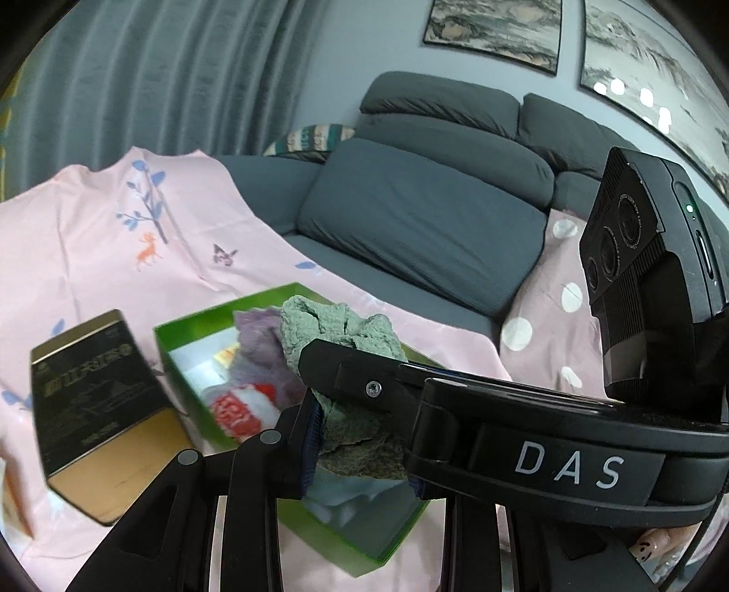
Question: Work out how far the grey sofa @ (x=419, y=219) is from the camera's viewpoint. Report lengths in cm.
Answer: 66.6 centimeters

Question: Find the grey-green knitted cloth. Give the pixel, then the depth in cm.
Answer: (x=346, y=333), 12.9 centimeters

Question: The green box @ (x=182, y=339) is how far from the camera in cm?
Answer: 25.3 centimeters

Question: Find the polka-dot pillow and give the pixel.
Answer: (x=556, y=301)

